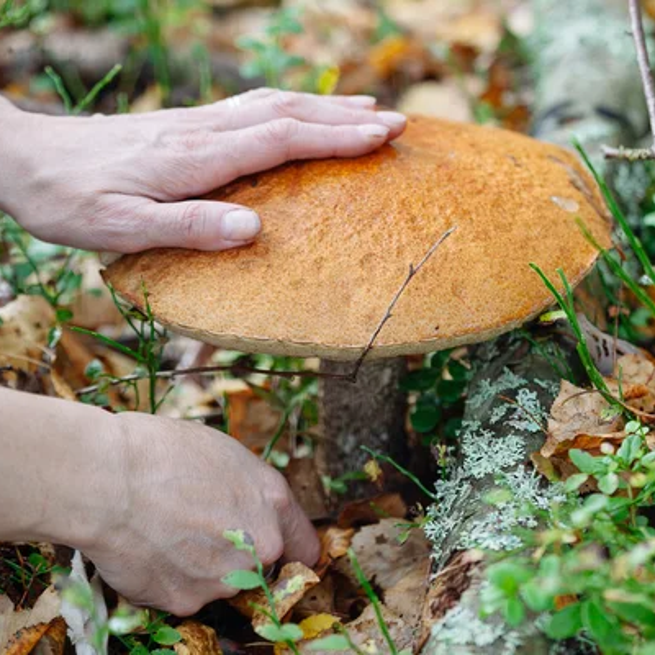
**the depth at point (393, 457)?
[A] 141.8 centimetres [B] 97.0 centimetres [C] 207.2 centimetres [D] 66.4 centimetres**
[D]

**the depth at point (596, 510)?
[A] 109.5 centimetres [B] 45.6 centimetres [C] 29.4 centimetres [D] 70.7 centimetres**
[B]

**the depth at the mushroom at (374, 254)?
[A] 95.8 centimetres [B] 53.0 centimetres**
[B]

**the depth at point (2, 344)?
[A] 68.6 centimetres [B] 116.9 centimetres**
[A]

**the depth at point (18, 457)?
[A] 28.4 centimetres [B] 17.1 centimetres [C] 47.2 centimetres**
[C]

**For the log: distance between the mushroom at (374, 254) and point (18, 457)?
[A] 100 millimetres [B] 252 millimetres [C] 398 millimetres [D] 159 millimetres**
[D]

